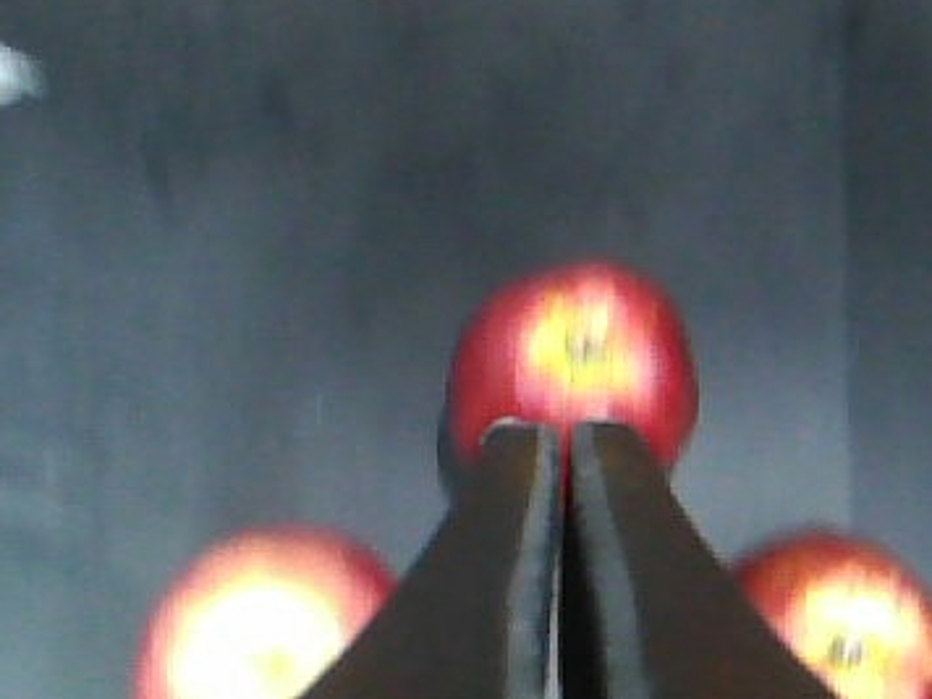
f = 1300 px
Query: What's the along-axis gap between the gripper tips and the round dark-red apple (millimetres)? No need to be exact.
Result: The round dark-red apple: 219 millimetres.
